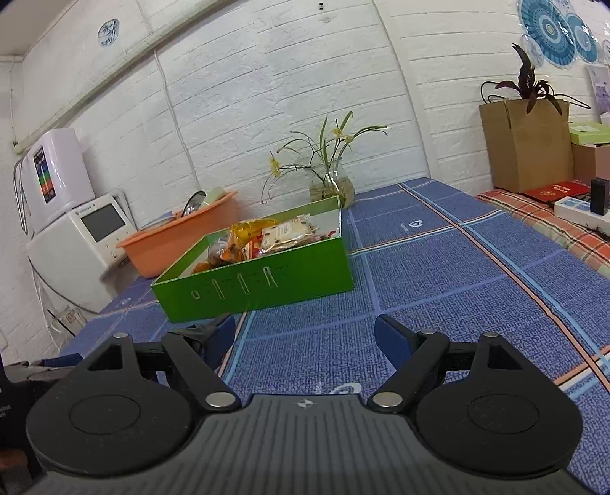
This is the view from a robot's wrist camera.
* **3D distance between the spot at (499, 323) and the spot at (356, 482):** 22 centimeters
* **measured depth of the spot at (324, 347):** 25 centimeters
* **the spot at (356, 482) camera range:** 3 centimeters
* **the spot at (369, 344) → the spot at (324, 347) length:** 4 centimeters
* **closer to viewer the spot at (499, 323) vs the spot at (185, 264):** The spot at (499, 323)
